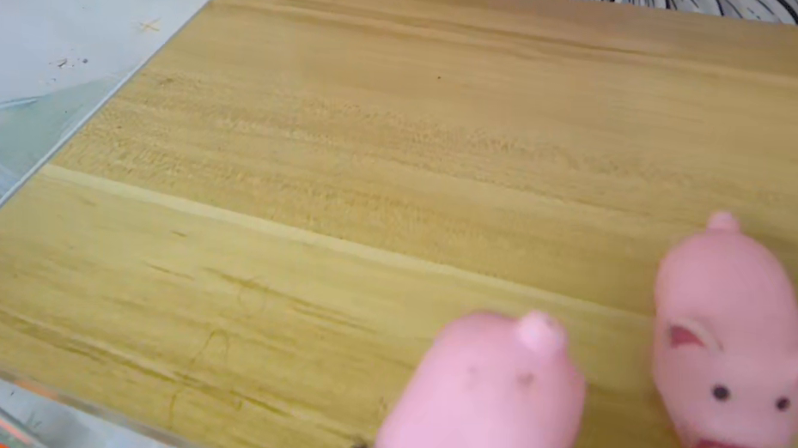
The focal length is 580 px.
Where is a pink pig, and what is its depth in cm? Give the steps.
Position in the image: (738, 364)
Opposite edges: (664, 403), (795, 302)
Span in pixels = sqrt((795 - 664)**2 + (403 - 302)**2) = 165 px
Physical span ~ 3.4 cm
Depth = focal length * physical span / span in pixels = 580 * 3.4 / 165 = 12.0 cm
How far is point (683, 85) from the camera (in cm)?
20.6
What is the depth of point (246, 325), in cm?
15.3
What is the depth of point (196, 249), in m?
0.17
